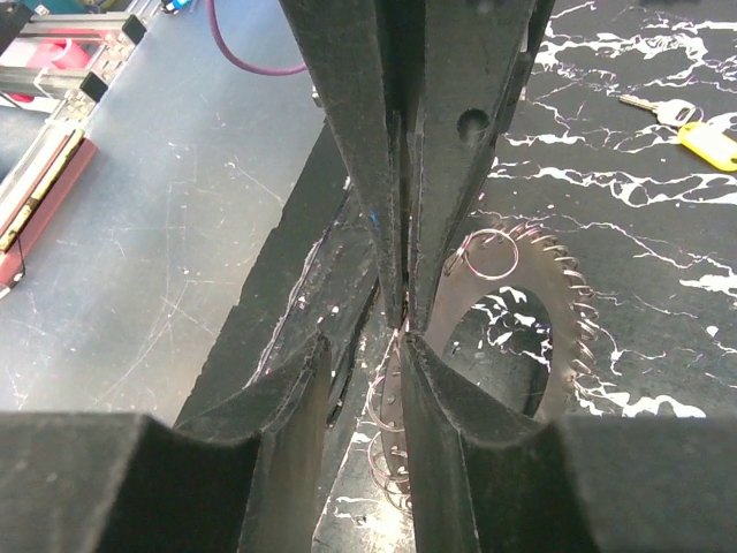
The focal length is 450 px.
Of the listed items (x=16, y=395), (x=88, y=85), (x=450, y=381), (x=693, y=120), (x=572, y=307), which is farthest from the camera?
(x=88, y=85)

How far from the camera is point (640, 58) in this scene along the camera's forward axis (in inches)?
14.68

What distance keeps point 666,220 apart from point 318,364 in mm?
306

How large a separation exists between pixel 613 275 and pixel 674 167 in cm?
9.8

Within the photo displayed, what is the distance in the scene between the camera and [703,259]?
29.7 cm

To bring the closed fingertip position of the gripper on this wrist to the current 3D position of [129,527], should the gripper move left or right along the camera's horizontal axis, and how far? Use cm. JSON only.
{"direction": "left", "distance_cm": 1.6}

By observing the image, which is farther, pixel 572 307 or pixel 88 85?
pixel 88 85

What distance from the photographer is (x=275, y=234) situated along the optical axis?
42.2 cm

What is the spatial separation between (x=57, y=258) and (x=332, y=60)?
0.54 meters

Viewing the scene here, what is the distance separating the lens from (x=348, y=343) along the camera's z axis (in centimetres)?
36.0

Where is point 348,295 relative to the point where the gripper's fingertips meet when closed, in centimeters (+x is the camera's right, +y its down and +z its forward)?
(-1.6, -0.8, 22.8)

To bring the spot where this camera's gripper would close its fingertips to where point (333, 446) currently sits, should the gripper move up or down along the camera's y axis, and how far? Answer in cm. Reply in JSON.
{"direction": "down", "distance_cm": 10.1}

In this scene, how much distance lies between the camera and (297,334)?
375mm

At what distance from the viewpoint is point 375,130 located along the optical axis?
121 mm

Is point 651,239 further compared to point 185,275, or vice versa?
point 185,275

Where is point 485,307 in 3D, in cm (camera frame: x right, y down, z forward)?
(8.5, 1.9, 33.2)

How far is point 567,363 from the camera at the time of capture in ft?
0.98

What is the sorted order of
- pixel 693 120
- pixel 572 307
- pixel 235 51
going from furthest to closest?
pixel 235 51, pixel 693 120, pixel 572 307

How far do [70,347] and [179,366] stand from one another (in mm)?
143

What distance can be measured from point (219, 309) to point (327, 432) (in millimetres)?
153

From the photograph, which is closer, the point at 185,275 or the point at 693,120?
the point at 693,120

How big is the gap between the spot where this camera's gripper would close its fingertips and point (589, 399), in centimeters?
20.4

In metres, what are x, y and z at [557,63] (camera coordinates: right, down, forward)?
(0.168, -0.193, 0.397)

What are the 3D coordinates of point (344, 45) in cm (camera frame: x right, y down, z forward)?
(-0.6, -5.5, 10.4)

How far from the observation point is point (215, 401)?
371 mm

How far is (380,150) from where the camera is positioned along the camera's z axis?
4.91 inches

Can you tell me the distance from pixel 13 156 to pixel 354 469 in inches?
26.98
